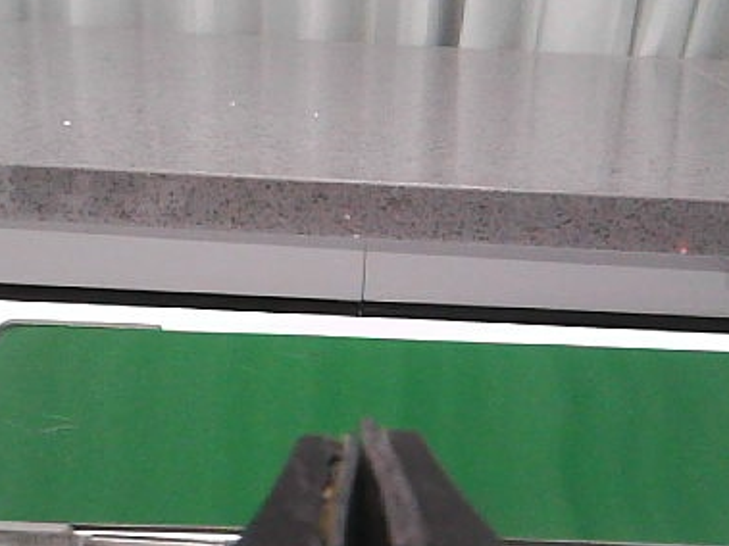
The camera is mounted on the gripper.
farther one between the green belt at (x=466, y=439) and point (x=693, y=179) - point (x=693, y=179)
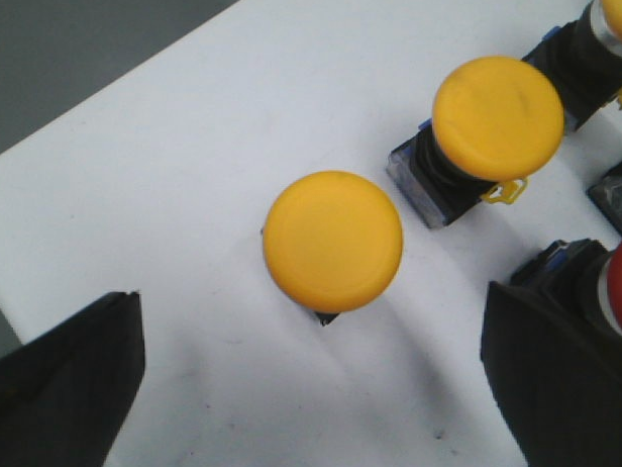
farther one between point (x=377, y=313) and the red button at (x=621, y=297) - point (x=377, y=313)
